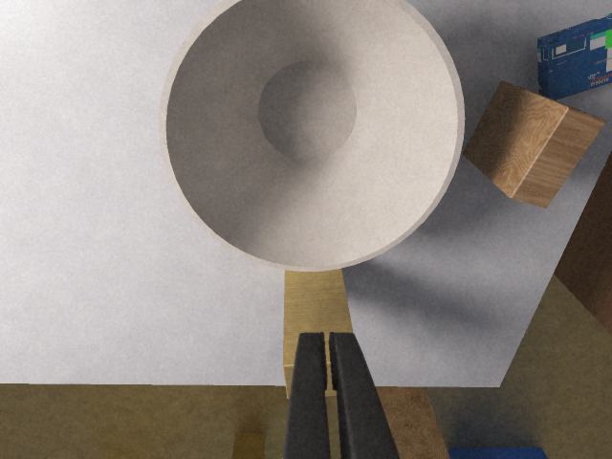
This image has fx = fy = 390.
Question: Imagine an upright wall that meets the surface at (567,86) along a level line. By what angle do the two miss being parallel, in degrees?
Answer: 90°

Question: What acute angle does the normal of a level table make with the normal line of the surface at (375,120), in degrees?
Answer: 60°

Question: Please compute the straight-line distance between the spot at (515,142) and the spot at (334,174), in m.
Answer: 0.136 metres

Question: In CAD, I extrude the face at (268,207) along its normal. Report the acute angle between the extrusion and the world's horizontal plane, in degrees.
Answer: 29°

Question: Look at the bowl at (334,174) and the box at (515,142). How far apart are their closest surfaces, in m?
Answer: 0.047 metres

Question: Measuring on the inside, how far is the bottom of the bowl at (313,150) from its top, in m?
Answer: 0.089 metres

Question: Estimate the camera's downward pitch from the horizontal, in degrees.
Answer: 59°

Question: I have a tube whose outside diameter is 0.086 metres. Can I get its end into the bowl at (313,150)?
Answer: yes

